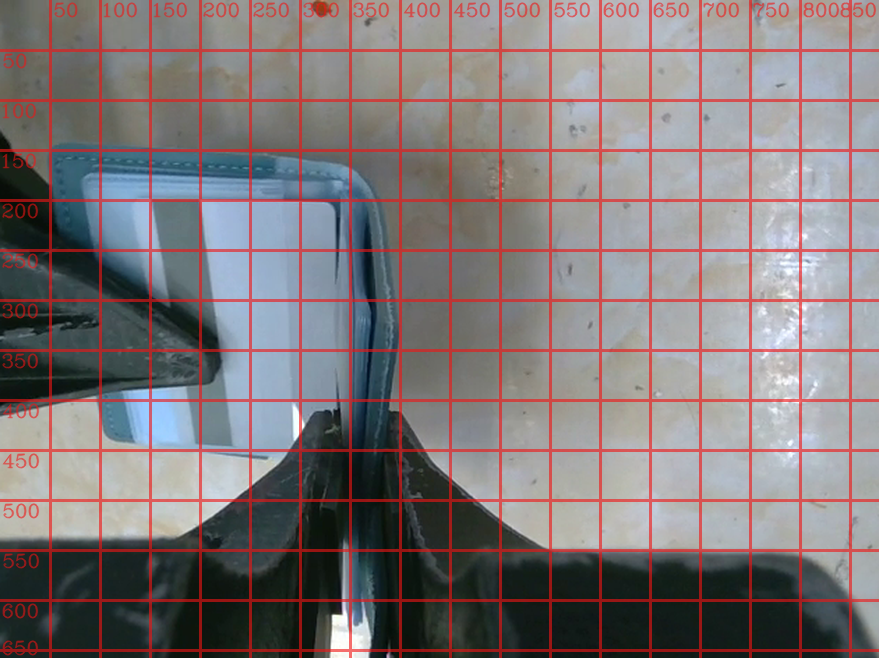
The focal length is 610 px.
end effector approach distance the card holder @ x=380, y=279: 0.8 cm
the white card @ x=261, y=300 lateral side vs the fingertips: left
